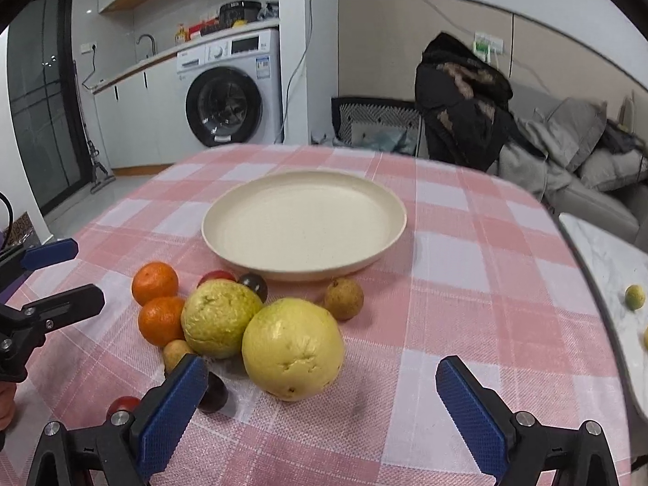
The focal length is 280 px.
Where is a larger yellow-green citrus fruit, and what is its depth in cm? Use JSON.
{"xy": [293, 342], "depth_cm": 12.3}
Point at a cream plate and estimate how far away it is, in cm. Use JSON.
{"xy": [311, 224], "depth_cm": 28.4}
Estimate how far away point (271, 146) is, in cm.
52.1
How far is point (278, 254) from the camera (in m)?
0.249
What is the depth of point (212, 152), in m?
0.526
